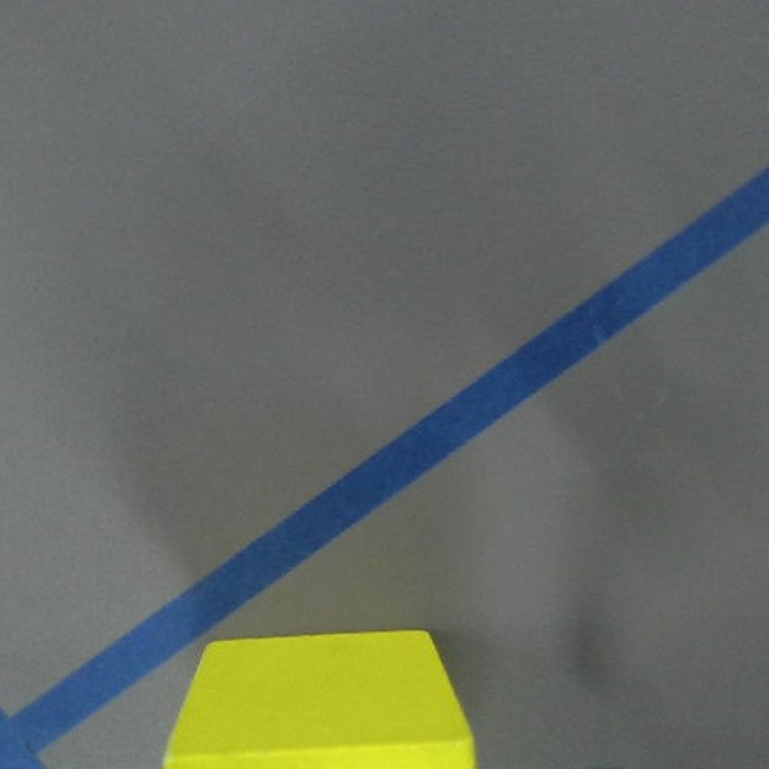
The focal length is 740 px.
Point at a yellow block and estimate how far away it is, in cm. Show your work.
Pixel: (346, 700)
Endpoints: (186, 700), (455, 700)
Apparent size = 455 - 186 = 269 px
Physical size ≈ 4.9 cm
Depth = focal length × physical size / apparent size = 740 × 4.9 / 269 = 13.5 cm
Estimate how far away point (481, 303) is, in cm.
16.3
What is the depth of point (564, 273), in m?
0.16
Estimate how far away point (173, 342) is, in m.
0.16
